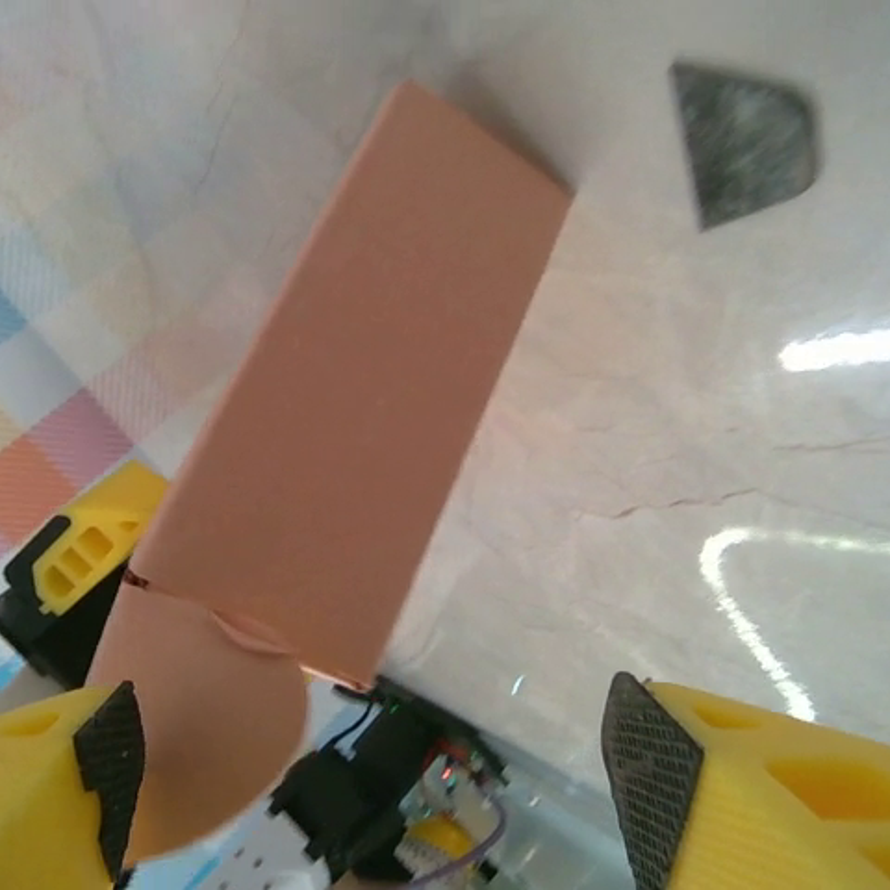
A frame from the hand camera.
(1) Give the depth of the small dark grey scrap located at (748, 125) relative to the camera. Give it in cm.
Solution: 11.0
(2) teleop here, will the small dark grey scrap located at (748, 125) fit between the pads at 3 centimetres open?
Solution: Yes
